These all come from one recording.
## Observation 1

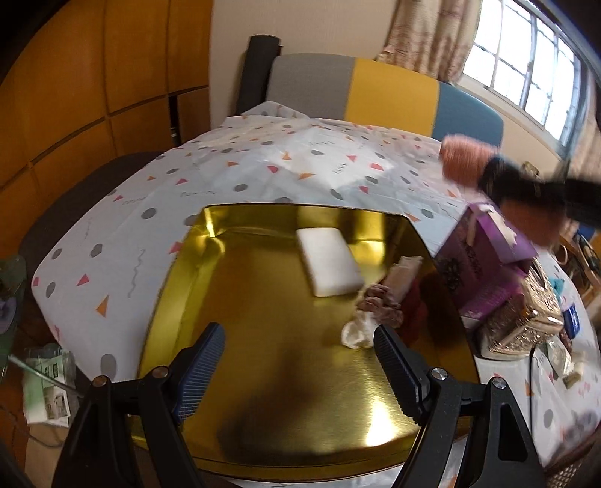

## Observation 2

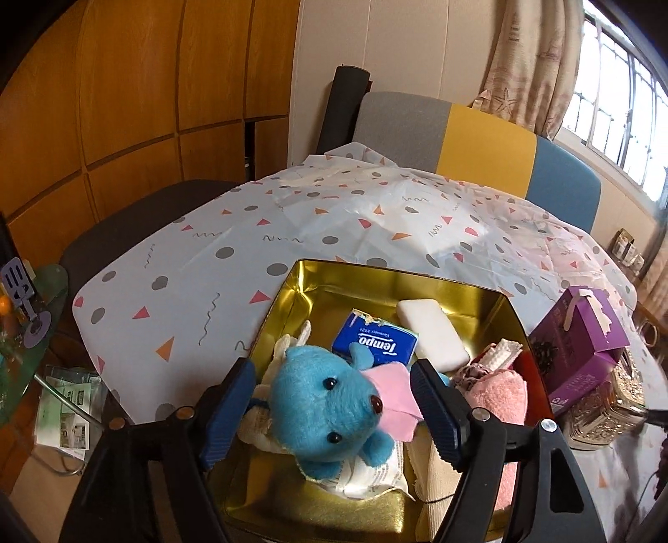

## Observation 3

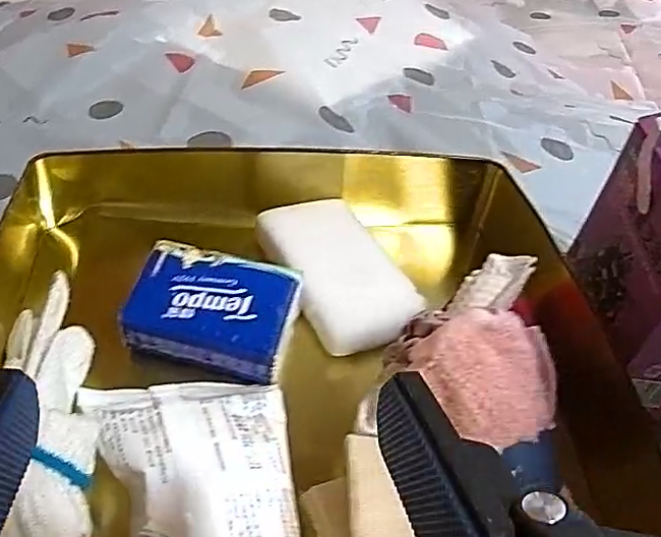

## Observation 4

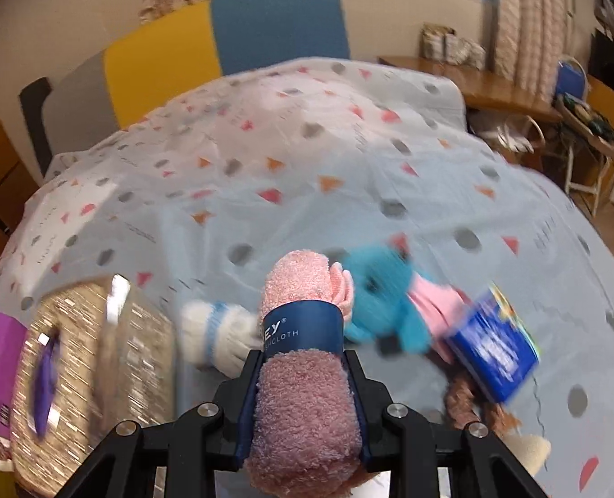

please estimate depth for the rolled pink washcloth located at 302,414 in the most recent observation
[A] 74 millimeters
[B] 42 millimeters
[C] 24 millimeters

[A]

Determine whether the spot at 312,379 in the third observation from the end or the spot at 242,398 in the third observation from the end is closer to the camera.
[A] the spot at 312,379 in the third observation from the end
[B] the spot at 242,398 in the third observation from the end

[B]

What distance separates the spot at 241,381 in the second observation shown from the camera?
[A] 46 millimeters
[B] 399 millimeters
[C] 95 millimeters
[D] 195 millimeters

[C]

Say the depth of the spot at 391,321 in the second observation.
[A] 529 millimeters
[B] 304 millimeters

[B]

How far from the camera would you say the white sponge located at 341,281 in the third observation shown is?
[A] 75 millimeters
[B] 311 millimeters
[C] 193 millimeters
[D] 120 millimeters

[B]

